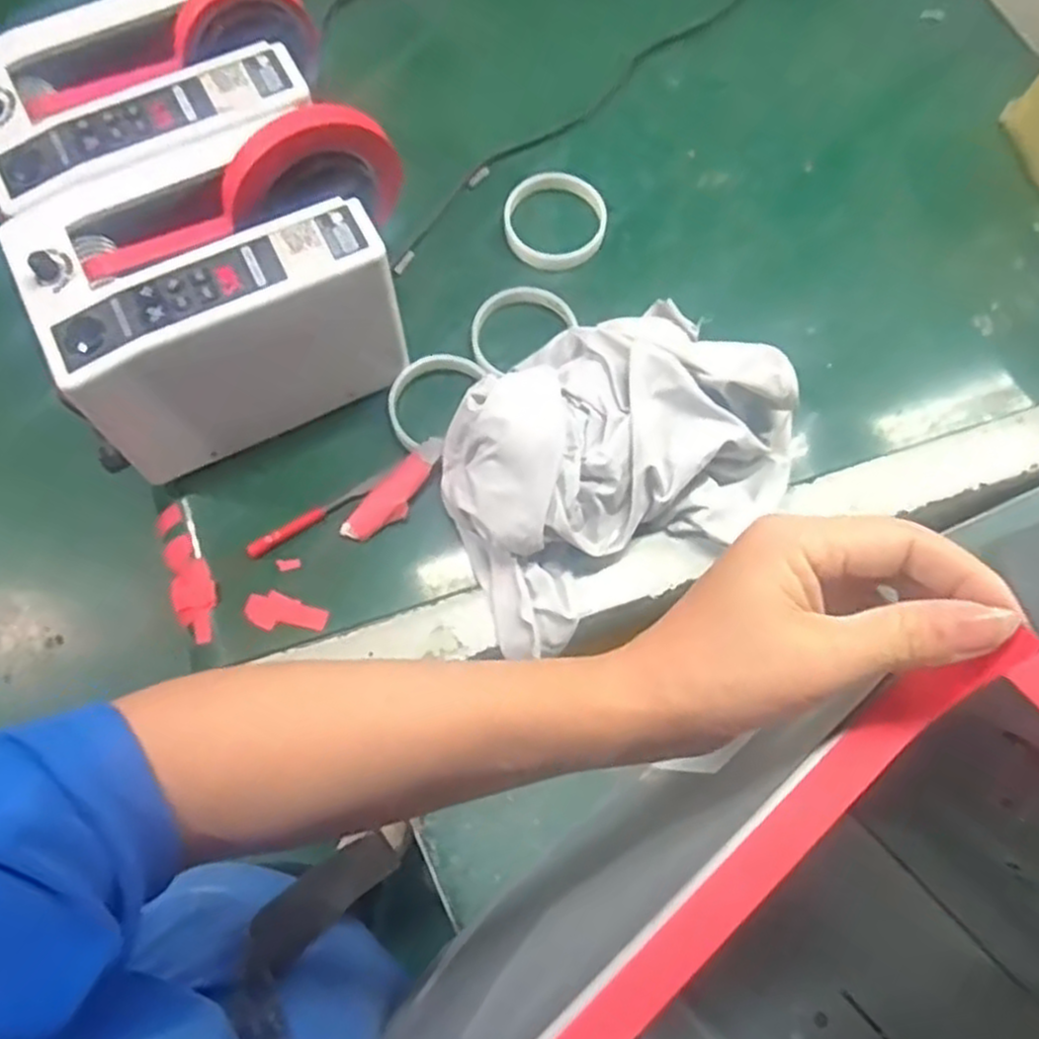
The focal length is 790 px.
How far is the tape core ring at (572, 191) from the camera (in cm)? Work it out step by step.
Edge pixels: (501, 221), (608, 221)
True size ≈ 8.8 cm
Apparent size = 608 - 501 = 107 px
Distance = focal length × true size / apparent size = 790 × 8.8 / 107 = 65.0 cm
